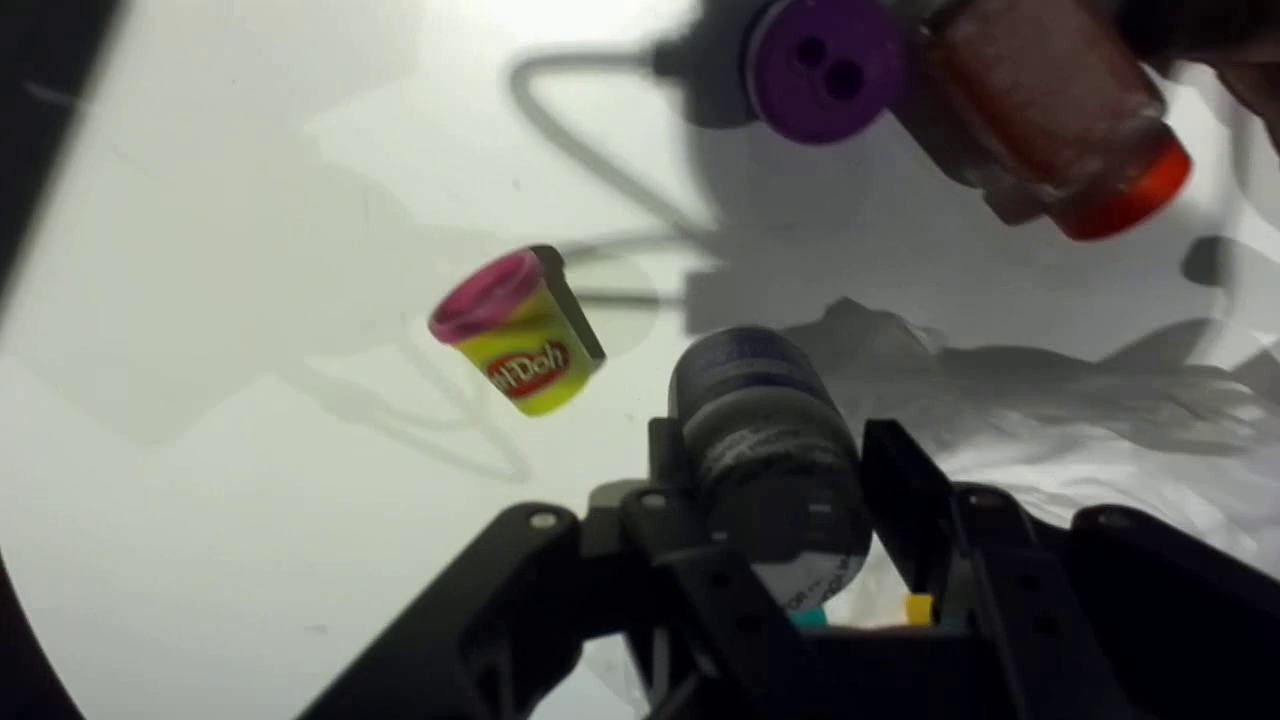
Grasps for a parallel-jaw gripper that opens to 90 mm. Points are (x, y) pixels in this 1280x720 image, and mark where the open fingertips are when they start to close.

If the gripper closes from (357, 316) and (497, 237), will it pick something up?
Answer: No

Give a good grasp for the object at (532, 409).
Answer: [[418, 284], [616, 375]]

